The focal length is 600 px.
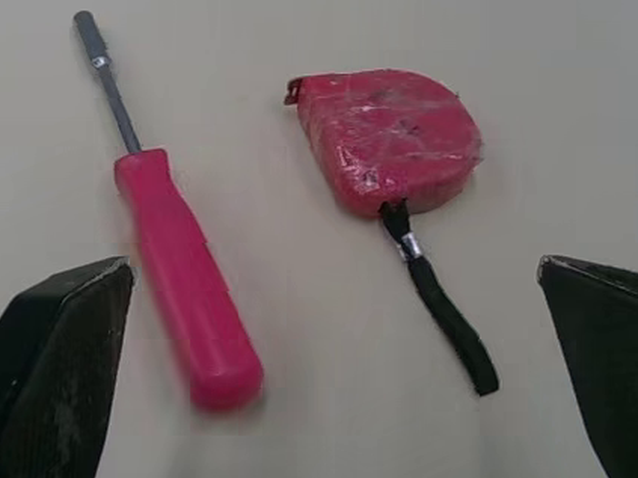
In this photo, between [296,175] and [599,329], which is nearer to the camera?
[599,329]

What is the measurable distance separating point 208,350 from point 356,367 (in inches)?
1.77

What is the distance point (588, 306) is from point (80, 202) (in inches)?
6.09

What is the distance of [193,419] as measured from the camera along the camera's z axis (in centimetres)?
15.7

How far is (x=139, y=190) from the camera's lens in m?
0.178

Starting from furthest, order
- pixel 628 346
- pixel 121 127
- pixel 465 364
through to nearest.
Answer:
pixel 121 127 → pixel 465 364 → pixel 628 346

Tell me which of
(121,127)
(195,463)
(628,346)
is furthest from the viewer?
(121,127)

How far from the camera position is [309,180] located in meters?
0.209

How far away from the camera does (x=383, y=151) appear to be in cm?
20.1

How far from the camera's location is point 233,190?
0.201 metres

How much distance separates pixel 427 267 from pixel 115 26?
161mm

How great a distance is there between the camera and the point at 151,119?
0.212 metres

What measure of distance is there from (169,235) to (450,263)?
0.091m

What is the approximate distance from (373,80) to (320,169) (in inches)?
1.51

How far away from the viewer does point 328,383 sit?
16.8 centimetres

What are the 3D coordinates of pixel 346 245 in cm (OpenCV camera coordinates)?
(0.9, 0.2, 19.6)

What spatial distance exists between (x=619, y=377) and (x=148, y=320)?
0.126 m

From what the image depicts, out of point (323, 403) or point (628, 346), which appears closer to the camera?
point (628, 346)

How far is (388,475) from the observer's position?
0.155 m

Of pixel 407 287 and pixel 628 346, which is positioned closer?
pixel 628 346

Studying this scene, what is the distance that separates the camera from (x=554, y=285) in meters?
0.098

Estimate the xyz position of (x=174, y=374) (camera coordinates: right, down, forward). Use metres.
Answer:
(-0.040, 0.037, 0.163)

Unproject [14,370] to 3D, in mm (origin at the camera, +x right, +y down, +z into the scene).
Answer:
(-32, 14, 61)
